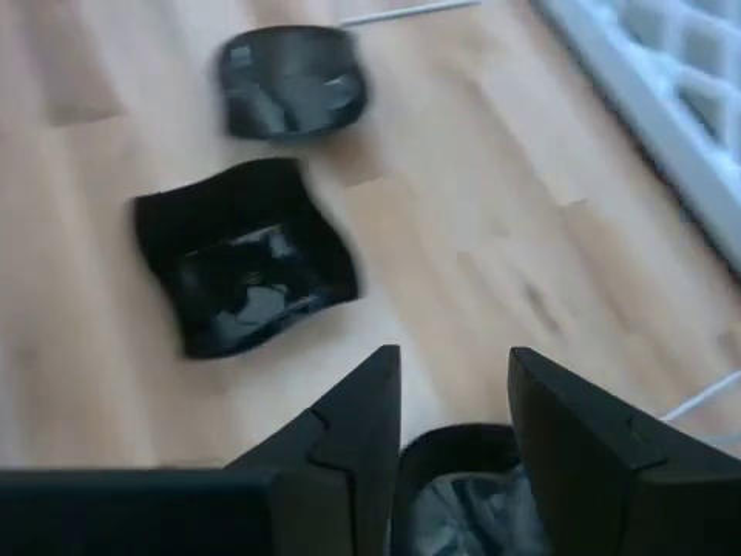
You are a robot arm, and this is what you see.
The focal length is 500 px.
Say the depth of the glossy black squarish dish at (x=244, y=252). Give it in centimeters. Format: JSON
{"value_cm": 26.0}

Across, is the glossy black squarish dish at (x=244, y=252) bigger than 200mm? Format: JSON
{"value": false}

